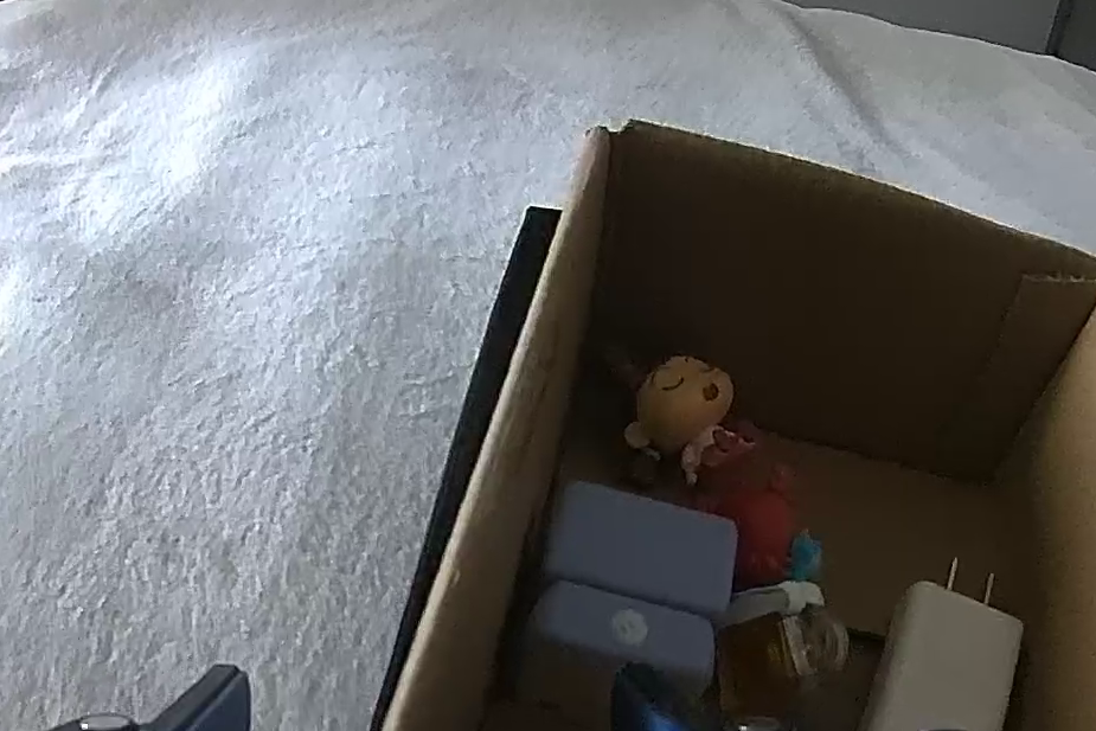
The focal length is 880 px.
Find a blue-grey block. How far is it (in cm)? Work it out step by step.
Location: (610, 540)
Edge pixels: (551, 527), (732, 569)
Size in pixels = sqrt((732 - 551)^2 + (569 - 527)^2) = 186 px
Actual size ≈ 4.1 cm
Distance from the camera = focal length * actual size / size in pixels = 880 * 4.1 / 186 = 19.4 cm
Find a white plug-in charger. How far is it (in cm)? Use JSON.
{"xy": [947, 674], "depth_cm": 18.3}
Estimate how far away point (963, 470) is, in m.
0.242
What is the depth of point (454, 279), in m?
0.325
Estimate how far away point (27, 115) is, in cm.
45.6
